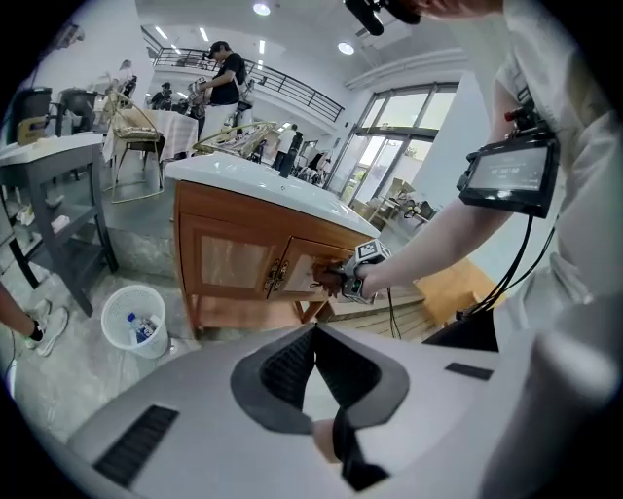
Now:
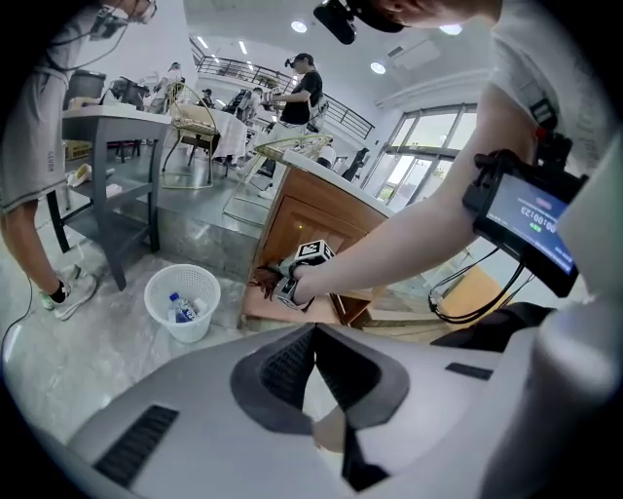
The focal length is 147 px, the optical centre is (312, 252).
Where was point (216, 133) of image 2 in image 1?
[159, 135]
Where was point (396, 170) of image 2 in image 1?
[367, 151]
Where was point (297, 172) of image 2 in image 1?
[184, 186]
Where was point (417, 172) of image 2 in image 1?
[388, 152]
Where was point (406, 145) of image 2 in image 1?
[376, 126]
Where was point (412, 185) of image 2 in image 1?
[383, 166]
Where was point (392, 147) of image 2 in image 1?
[362, 129]
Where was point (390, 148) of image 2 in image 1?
[360, 130]
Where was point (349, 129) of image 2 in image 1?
[318, 111]
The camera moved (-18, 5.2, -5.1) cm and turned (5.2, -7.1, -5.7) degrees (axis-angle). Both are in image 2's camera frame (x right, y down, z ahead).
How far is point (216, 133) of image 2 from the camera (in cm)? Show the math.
Match in image 1: (159, 135)
Lens distortion: too large to triangulate
Depth by eye ~ 86.8 cm
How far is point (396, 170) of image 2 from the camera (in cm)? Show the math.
Match in image 1: (367, 151)
Lens distortion: too large to triangulate
Depth by eye ~ 374.3 cm
